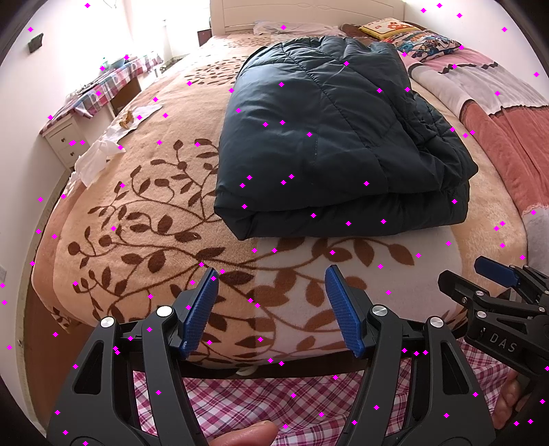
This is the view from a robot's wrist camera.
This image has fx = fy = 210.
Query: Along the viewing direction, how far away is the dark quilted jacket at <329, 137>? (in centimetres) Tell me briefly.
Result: Roughly 14.5 cm from the viewpoint.
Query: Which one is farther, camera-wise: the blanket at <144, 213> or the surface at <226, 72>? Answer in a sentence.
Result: That would be the surface at <226, 72>.
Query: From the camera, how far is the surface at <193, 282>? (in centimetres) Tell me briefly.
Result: Roughly 18.9 cm from the viewpoint.
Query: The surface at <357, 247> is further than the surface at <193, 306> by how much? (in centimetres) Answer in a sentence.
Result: That's about 12.2 cm.
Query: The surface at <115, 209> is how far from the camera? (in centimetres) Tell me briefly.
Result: Approximately 24.3 cm.
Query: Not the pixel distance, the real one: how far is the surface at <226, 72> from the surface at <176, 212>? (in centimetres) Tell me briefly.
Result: roughly 54.2 cm
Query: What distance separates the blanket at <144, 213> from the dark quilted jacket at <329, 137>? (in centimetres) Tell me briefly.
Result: approx 23.5 cm
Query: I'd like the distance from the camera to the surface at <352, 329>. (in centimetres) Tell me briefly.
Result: 7.3 cm or so.
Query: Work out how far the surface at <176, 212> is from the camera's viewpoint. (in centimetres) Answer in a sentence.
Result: The surface at <176, 212> sits about 23.5 cm away.
